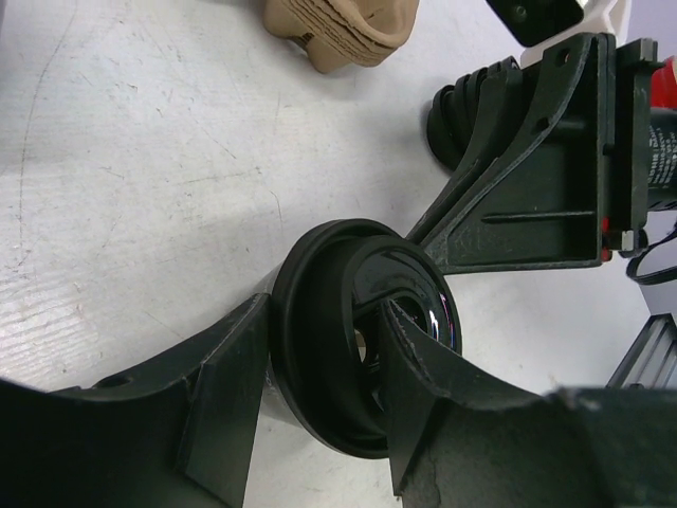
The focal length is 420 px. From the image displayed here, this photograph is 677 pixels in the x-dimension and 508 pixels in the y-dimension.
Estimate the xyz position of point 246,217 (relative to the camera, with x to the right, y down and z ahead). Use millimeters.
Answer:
(-53, -25, 246)

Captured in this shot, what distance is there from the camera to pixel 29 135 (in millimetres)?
189

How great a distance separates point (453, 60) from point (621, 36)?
0.276 meters

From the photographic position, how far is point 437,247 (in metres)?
0.177

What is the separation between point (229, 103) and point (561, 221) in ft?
0.657

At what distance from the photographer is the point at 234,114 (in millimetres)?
259

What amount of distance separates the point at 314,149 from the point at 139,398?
0.832 ft

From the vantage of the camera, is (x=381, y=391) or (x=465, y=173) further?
(x=465, y=173)

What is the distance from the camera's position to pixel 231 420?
98mm

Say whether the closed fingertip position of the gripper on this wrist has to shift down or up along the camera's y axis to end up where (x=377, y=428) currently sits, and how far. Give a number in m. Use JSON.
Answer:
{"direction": "down", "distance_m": 0.037}

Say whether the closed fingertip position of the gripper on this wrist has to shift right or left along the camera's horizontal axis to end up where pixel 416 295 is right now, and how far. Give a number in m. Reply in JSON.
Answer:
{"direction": "right", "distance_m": 0.036}

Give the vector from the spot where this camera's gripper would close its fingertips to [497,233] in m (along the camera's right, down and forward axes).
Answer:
(0.076, -0.028, 0.033)

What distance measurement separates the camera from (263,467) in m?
0.216

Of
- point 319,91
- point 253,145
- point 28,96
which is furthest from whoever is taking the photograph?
point 319,91

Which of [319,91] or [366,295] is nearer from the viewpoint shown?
[366,295]

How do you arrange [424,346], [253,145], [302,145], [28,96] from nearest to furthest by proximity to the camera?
[424,346] < [28,96] < [253,145] < [302,145]

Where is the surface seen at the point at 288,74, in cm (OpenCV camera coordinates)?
(-3.4, -13.1, 29.4)

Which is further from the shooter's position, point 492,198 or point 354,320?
point 492,198

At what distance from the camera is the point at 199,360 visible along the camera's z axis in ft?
0.287

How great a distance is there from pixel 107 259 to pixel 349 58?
192 mm

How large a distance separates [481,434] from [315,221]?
9.30 inches

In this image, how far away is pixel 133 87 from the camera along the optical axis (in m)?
0.224

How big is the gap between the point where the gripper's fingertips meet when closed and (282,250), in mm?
112

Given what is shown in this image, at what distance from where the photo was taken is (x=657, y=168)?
19.3 centimetres

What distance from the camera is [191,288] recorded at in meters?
0.217

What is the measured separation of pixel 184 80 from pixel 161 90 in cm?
1.7

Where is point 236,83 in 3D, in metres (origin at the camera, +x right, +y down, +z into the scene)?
(-0.064, -0.113, 0.266)
